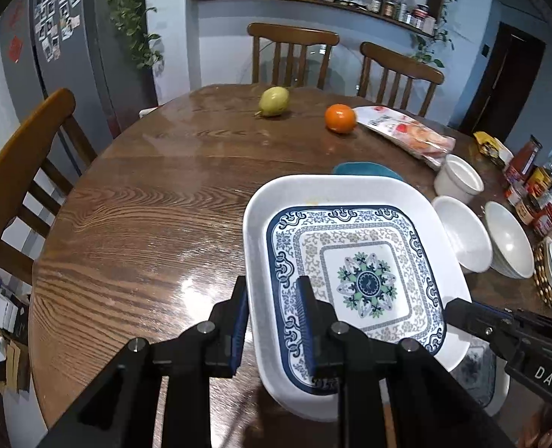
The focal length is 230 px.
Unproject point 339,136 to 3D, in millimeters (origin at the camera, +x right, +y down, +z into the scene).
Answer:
(117, -163, 398)

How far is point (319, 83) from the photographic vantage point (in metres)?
1.01

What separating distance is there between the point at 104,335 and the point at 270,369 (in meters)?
0.19

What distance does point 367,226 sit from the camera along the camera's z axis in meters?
0.16

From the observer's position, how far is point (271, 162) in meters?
0.33

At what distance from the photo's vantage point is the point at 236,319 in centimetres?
8.6

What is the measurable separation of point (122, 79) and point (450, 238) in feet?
4.48

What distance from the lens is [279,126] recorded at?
399mm

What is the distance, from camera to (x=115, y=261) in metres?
0.22

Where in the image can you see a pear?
(274,101)

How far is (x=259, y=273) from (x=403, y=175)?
33.8cm

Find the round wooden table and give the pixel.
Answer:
(143, 213)

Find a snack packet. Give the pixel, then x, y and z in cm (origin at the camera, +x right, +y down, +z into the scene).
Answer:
[408,133], at (25.3, -17.3, 36.6)

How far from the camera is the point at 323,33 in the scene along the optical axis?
80.6cm

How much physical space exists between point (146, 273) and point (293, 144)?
0.951ft

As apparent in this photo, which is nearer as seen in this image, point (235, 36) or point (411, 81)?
point (411, 81)

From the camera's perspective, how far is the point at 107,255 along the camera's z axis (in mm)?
219

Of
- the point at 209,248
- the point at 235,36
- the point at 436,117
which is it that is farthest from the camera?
the point at 436,117

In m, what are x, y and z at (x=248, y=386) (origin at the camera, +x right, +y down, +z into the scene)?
(-0.023, 0.138, 0.161)

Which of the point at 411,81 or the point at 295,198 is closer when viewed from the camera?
the point at 295,198
